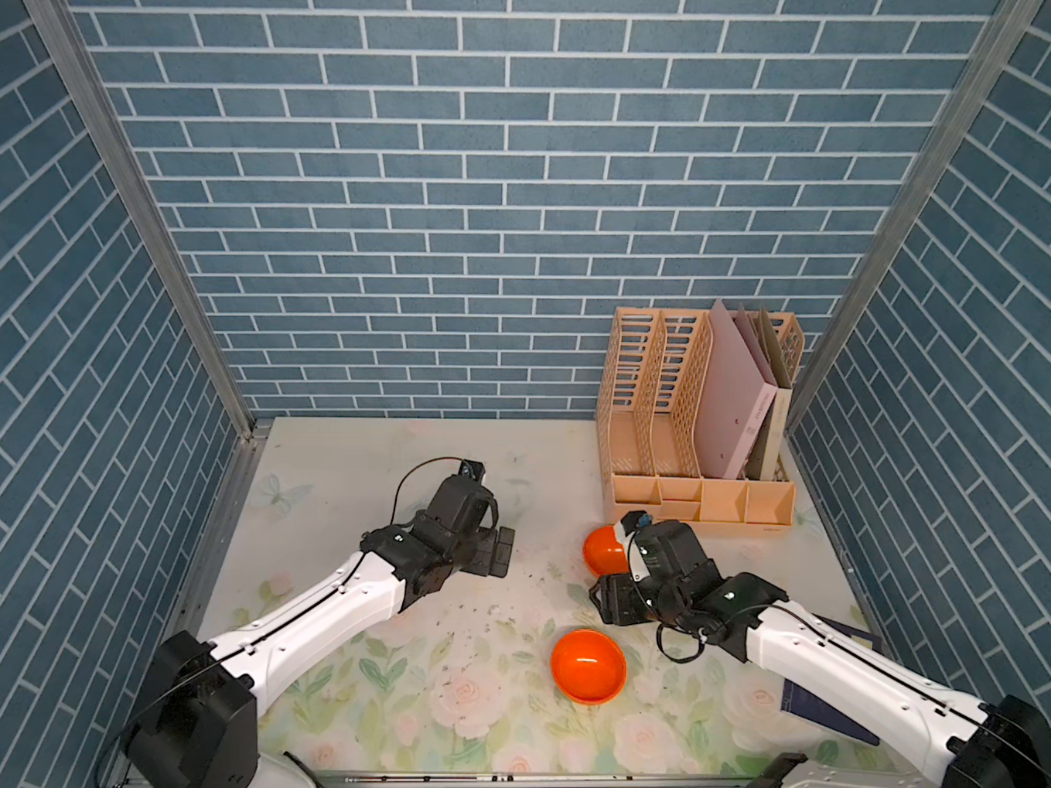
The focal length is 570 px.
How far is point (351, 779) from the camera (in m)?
0.81
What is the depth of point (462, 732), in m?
0.83
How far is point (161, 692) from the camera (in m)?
0.44
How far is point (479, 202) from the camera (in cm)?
90.3
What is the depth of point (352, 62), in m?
0.76
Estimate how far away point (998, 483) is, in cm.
75.1
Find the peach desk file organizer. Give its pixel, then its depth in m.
(791, 336), 1.045 m
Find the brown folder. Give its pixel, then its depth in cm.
(765, 463), 98.8 cm
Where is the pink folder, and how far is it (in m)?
(741, 394), 0.895 m
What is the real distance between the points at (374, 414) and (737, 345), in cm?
74.5
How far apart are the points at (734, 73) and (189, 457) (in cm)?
107.0
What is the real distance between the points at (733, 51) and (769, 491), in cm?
67.3
